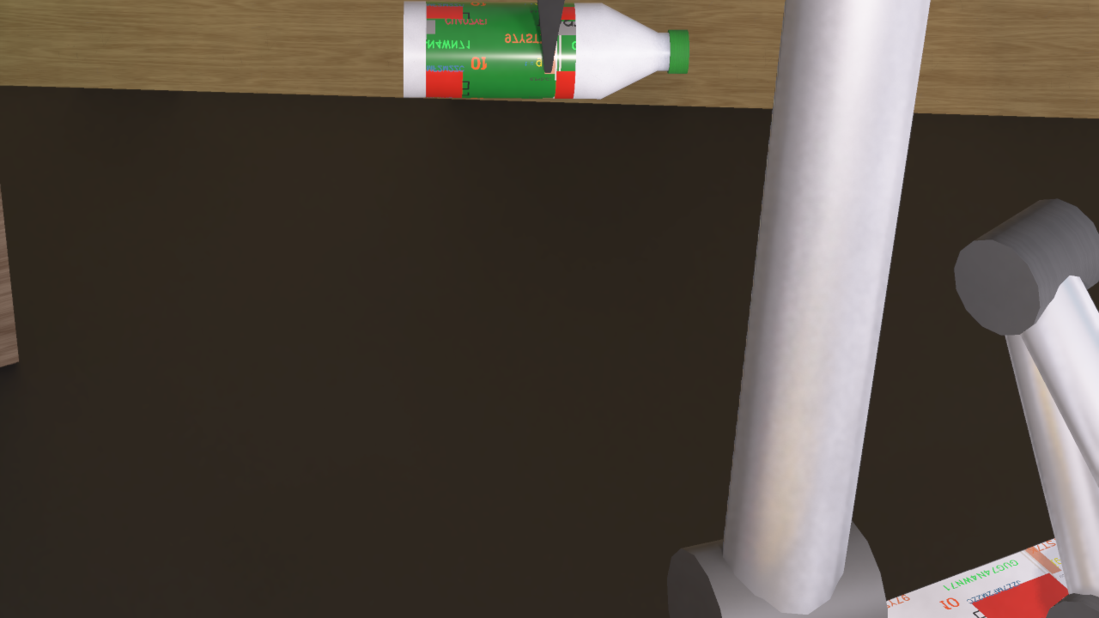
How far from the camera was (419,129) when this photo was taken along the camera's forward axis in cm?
444.8

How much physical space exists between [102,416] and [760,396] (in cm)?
235.0

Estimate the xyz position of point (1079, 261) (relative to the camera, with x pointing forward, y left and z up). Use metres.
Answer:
(1.598, -0.306, 0.028)

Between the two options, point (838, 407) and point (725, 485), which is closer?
point (838, 407)

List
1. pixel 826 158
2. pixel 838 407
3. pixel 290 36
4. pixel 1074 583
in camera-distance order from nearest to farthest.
1. pixel 826 158
2. pixel 838 407
3. pixel 1074 583
4. pixel 290 36

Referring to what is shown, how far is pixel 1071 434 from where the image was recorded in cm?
158.7

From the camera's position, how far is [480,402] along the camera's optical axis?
3.805 meters

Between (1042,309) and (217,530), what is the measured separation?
2.114 meters

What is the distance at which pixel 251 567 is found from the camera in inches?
137.40

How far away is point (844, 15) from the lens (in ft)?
4.478

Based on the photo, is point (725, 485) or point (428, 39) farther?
point (725, 485)

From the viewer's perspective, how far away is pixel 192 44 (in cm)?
449.6

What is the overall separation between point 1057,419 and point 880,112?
0.990ft

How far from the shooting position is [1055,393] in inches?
62.51

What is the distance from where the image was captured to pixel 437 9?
6.107 ft

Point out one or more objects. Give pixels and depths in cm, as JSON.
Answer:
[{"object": "bottle", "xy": [513, 51], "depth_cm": 185.2}]

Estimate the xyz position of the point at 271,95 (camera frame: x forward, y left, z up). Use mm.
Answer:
(4535, 456, 350)

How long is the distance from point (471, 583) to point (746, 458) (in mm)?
1939
